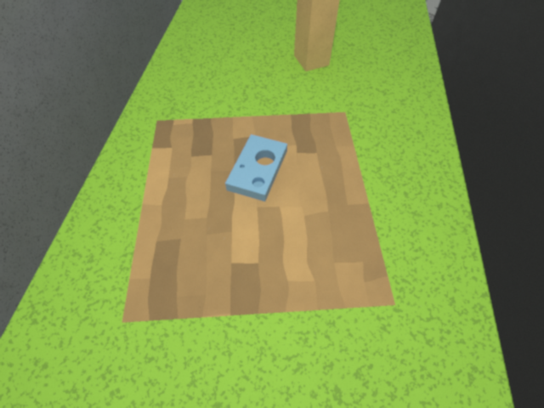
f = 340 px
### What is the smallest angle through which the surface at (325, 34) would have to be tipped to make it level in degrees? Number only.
90

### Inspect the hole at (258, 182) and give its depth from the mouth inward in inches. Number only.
0.4

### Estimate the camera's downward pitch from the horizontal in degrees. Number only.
57

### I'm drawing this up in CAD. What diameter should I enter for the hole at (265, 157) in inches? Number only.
1.1

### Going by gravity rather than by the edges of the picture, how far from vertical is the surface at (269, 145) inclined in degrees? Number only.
89

